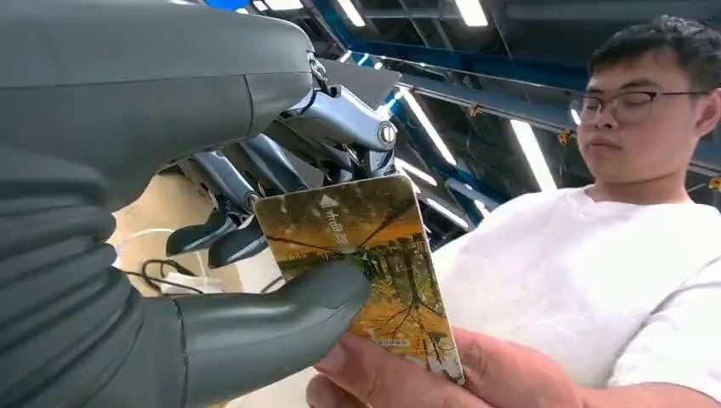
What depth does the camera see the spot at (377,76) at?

Around 523 millimetres

